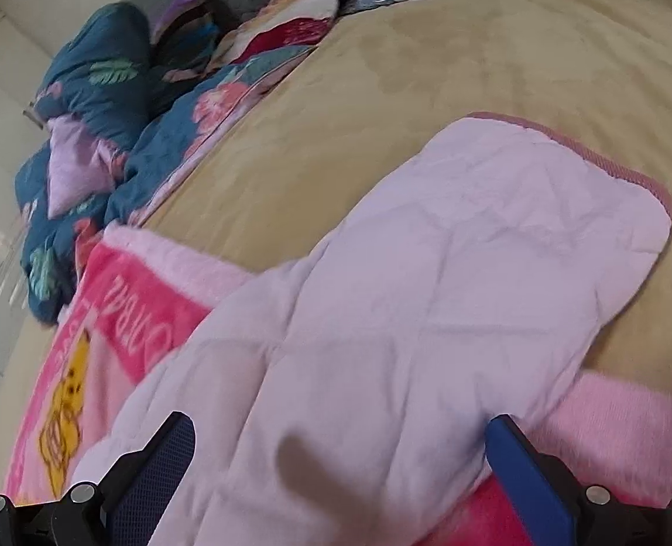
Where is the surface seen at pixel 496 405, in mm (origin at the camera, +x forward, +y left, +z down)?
(101, -51, 41)

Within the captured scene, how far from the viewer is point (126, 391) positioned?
0.260m

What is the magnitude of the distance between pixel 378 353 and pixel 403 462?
0.041m

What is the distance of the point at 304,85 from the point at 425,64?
19.6cm

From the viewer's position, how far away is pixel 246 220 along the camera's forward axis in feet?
1.009

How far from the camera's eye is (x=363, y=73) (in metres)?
0.374

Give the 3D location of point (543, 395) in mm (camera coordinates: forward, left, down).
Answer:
(98, -68, 38)

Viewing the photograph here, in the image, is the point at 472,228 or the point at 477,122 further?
the point at 477,122

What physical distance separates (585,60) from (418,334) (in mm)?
274

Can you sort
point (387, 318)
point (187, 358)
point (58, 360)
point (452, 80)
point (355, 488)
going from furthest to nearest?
point (58, 360) > point (452, 80) > point (187, 358) > point (387, 318) > point (355, 488)

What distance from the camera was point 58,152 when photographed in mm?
603

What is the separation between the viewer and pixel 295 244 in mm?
246

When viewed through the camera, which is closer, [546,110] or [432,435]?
[432,435]

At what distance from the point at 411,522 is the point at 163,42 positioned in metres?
1.207

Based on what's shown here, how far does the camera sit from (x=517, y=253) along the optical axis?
0.404 feet

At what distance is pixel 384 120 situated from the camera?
0.936 feet

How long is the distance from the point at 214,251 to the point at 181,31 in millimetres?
968

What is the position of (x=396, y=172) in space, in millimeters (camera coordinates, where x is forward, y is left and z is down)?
(200, -34, -58)

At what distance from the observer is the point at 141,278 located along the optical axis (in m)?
0.364

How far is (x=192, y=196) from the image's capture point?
440mm

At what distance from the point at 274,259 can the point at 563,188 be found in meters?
0.186

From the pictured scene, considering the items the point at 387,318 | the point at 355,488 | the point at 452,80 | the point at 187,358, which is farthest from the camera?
the point at 452,80

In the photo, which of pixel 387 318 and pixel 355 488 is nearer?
pixel 355 488
